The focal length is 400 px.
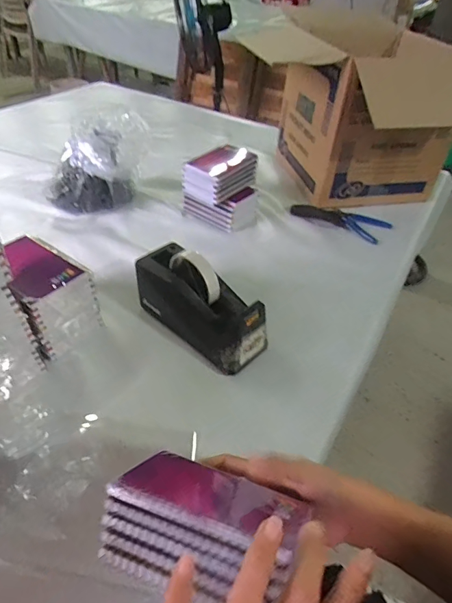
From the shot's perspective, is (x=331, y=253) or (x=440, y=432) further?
(x=440, y=432)

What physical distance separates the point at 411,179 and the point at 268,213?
0.301 metres

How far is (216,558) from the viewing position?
0.825ft

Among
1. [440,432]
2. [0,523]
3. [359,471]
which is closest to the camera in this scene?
[0,523]

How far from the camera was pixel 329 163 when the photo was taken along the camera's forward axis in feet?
2.624

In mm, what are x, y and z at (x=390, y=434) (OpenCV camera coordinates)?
(530, 426, 1296)

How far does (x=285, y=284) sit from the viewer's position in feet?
2.373

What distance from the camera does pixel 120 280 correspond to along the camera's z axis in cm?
66.4

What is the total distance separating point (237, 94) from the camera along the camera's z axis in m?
2.393

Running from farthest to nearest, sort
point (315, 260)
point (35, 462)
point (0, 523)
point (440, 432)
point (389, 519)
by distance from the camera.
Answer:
point (440, 432)
point (315, 260)
point (35, 462)
point (0, 523)
point (389, 519)

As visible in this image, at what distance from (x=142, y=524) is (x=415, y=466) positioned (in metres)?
1.253

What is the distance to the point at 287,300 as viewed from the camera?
711 millimetres

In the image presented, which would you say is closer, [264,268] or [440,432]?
[264,268]

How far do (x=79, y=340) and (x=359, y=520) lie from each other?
421mm

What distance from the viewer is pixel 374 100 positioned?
152.7 centimetres

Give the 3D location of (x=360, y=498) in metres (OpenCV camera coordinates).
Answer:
(0.113, 0.166, 0.339)

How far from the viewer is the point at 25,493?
0.424 meters

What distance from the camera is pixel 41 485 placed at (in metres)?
0.431

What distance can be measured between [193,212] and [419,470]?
1.085 meters

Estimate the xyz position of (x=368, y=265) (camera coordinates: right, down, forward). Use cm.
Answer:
(26.3, -6.6, 74.5)

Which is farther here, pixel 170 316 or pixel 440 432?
pixel 440 432

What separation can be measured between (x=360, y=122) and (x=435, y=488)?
113.4 centimetres
